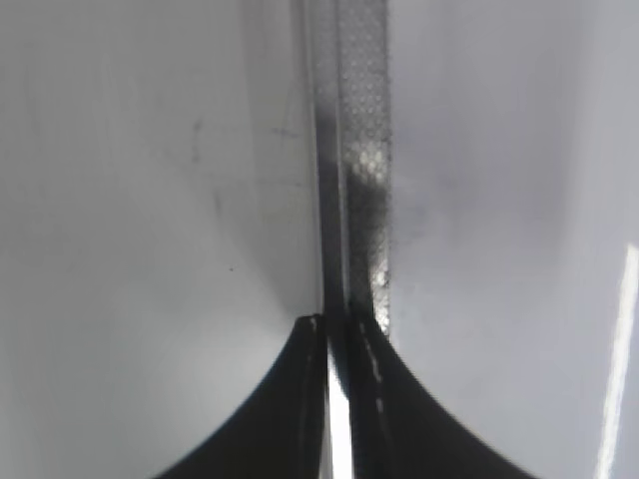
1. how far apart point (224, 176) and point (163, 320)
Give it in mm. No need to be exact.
Around 42 mm
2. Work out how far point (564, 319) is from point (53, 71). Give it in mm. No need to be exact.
Around 131 mm
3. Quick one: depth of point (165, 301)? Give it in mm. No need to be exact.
Around 119 mm
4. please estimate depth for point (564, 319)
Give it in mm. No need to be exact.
Around 126 mm
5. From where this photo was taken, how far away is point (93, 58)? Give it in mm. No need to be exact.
Around 101 mm
